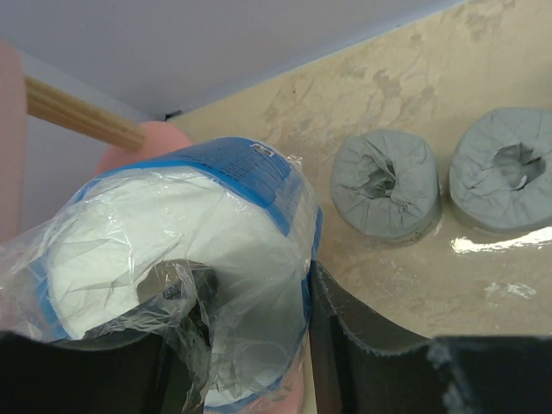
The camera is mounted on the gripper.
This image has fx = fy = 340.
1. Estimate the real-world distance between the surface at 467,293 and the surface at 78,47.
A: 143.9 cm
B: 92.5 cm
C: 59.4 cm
C
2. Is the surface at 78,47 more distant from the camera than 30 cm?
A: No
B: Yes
B
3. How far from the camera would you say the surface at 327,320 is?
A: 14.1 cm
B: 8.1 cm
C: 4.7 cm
B
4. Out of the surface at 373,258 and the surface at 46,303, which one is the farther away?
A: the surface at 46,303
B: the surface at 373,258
B
